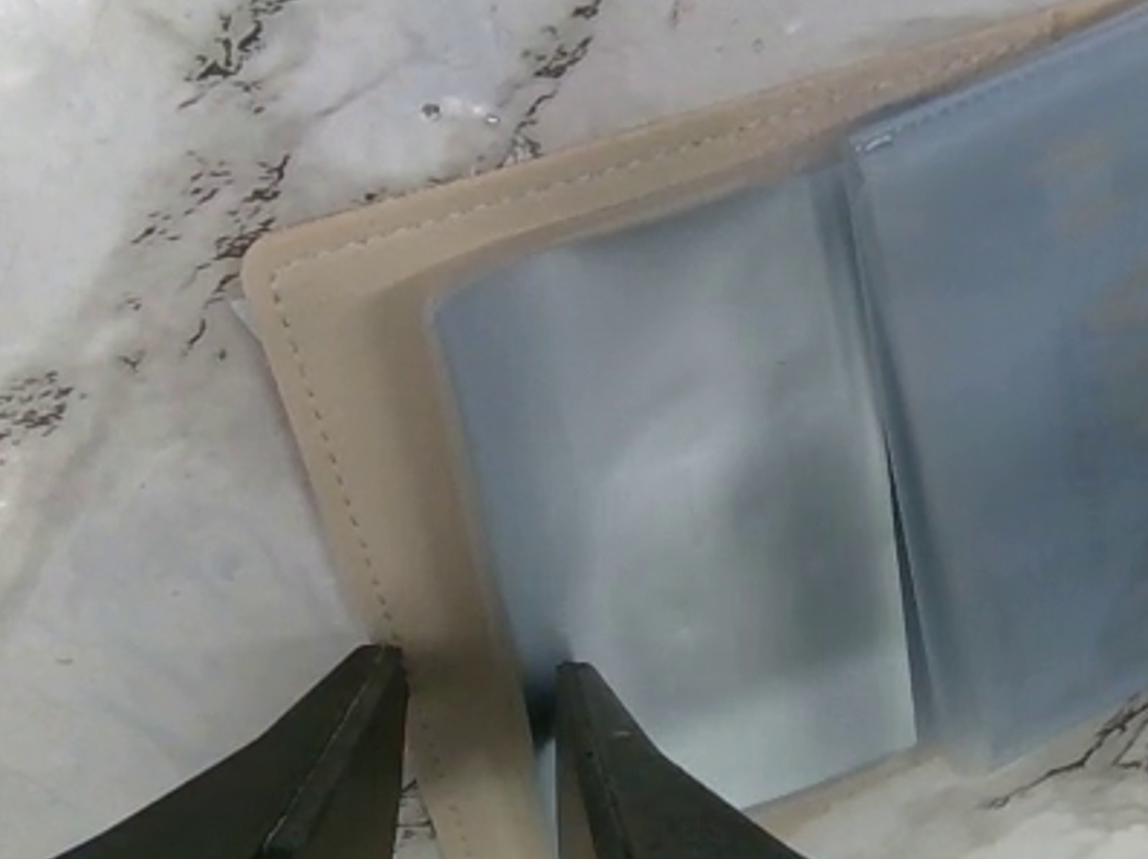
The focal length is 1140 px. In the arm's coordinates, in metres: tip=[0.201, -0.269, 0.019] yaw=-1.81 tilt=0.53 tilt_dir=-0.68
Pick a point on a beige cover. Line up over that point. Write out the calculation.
Beige cover: at (342, 391)
Where the gripper would land: (461, 674)
Gap right in the picture ≈ -0.013 m
Gap up in the picture ≈ 0.040 m
Picture right, in the arm's axes = (cos(yaw), sin(yaw)) = (cos(-1.81), sin(-1.81)) = (-0.237, -0.972)
Picture up, in the arm's axes = (-sin(yaw), cos(yaw)) = (0.972, -0.237)
Move = gap right × picture right + gap up × picture up = -0.013 × (-0.237, -0.972) + 0.040 × (0.972, -0.237) = (0.042, 0.003) m
Goal = tip + move = (0.201, -0.269) + (0.042, 0.003) = (0.243, -0.266) m
Distance to move = √(0.042² + 0.003²) = 0.042 m
Lined up before the move (within 0.02 m)? 0.042 ≥ 0.02, so no
